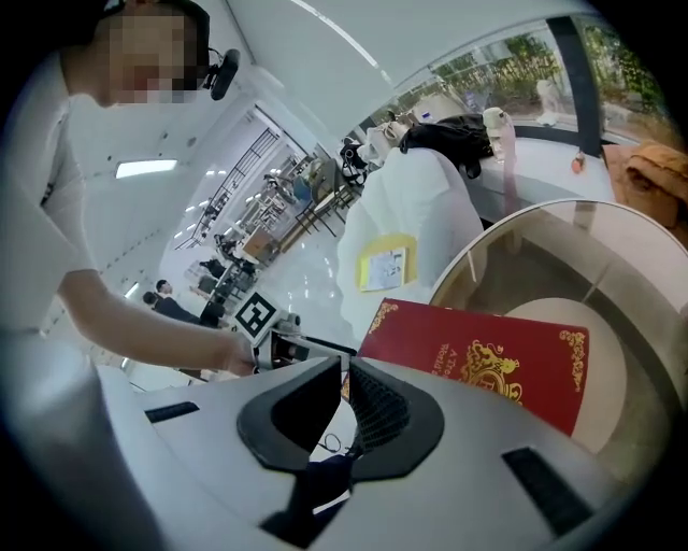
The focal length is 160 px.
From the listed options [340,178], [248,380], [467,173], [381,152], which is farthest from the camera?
[340,178]

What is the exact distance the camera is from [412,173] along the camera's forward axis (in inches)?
18.50

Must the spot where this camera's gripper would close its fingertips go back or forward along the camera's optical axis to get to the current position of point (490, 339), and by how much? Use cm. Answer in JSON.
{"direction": "forward", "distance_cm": 3.0}

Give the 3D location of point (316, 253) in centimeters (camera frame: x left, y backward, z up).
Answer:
(38.6, -208.4, 31.4)

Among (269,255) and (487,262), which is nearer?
(487,262)

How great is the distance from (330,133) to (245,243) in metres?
2.698

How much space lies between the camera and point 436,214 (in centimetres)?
37.8

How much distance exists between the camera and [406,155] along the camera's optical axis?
478mm

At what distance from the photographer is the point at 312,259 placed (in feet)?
6.767

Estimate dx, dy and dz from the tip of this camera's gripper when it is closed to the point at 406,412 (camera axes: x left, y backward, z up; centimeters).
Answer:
(-3.0, 5.8, 0.3)

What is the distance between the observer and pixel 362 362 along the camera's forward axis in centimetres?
9.7

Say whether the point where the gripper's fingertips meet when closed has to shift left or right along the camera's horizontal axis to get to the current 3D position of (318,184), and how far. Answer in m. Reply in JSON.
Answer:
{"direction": "left", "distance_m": 0.312}

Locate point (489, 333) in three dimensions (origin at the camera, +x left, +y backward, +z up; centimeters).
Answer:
(-16.0, -14.1, -6.2)

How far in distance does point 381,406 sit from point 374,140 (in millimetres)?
1240

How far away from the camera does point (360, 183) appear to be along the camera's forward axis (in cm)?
178.3

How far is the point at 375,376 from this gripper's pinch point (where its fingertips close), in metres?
0.037

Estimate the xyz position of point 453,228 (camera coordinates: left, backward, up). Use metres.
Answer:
(-0.247, -0.328, 0.113)

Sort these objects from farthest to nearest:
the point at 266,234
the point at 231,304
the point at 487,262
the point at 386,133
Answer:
the point at 231,304
the point at 266,234
the point at 386,133
the point at 487,262

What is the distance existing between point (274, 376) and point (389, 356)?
0.550 feet

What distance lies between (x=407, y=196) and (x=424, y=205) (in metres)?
0.117

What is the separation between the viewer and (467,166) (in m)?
0.461

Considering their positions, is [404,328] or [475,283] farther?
[475,283]

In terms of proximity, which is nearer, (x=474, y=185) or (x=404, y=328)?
(x=404, y=328)

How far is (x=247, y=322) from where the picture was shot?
204 millimetres

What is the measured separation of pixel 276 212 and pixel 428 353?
4.341 m

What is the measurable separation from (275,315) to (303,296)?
158.7cm

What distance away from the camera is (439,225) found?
1.205 feet
